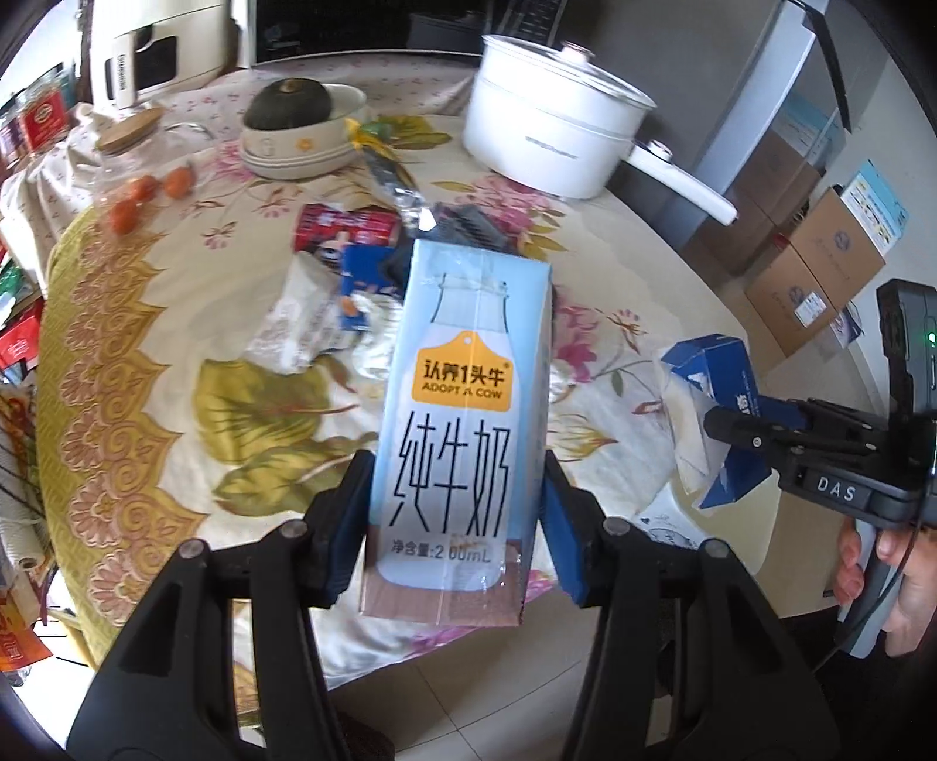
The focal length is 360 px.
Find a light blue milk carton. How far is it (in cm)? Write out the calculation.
Location: (463, 410)
Edge pixels: (381, 427), (543, 447)
Size in pixels = sqrt((543 - 381)**2 + (447 - 427)**2) = 163 px
Physical size ~ 4.6 cm
Depth = focal length * physical size / size in pixels = 360 * 4.6 / 163 = 10.2 cm
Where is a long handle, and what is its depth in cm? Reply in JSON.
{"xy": [683, 184], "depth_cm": 38.3}
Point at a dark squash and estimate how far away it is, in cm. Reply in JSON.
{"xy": [289, 105], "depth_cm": 27.1}
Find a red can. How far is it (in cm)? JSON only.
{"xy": [346, 229], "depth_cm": 25.4}
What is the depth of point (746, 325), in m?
0.91
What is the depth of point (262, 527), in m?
0.18
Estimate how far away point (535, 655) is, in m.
0.41
